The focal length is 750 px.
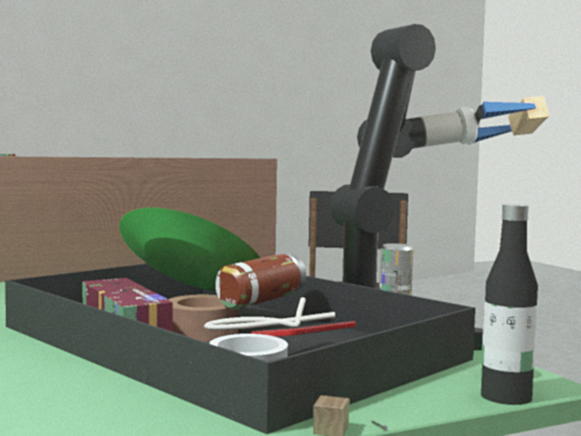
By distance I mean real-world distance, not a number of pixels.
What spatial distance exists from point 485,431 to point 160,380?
0.381m

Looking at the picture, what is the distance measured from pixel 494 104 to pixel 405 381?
673 millimetres

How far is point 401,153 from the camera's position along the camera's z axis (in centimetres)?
143.4

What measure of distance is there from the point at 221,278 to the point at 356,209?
0.913 feet

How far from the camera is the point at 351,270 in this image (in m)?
1.306

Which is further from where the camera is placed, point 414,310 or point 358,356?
point 414,310

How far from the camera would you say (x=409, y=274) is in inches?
48.05

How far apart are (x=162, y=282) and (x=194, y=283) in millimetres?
127

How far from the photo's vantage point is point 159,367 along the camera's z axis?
901 millimetres

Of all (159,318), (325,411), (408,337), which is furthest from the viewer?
(159,318)

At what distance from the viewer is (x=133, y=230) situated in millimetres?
1217

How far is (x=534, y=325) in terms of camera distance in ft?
2.872

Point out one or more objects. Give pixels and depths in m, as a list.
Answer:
- jar [260,281]: 1.113 m
- cube [330,416]: 0.769 m

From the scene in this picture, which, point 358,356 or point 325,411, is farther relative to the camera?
point 358,356

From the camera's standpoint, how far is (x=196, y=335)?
1111mm

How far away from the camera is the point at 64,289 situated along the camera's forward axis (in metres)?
1.256

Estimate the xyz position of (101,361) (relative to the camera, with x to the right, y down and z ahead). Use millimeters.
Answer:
(-250, 189, 994)

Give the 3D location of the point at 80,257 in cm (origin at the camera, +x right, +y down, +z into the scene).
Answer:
(-45.3, 8.5, 162.4)
